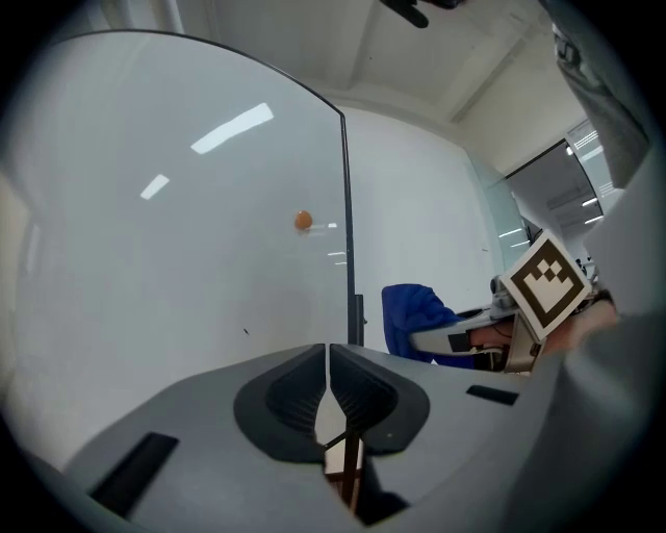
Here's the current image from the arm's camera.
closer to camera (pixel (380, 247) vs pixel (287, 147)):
pixel (287, 147)
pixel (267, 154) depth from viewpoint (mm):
217
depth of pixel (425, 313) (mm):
163
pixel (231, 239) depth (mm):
172
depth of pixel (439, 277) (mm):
772
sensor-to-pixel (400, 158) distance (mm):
885
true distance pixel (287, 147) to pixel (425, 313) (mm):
349
